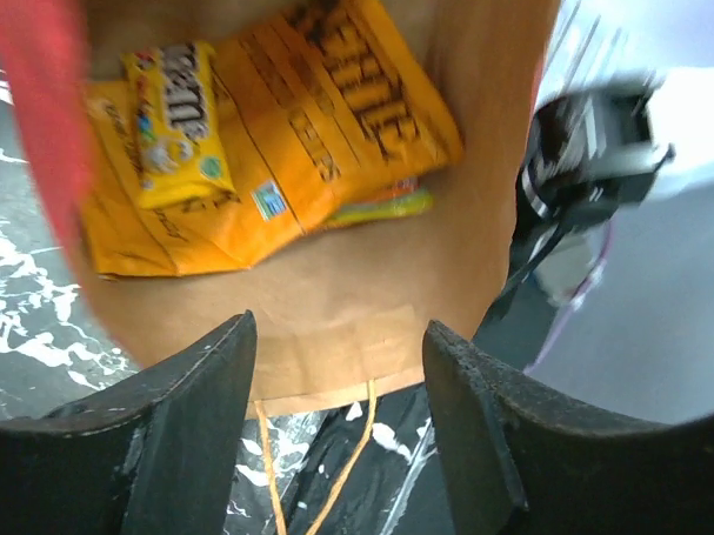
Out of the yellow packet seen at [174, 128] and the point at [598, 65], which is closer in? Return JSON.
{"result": "yellow packet seen at [174, 128]"}

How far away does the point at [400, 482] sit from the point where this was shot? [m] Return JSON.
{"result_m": 0.332}

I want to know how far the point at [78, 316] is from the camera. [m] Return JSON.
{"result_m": 0.290}

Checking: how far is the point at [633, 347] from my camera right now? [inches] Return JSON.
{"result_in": 17.1}

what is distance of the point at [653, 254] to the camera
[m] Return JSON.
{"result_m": 0.473}

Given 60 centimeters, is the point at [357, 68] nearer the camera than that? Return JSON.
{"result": true}

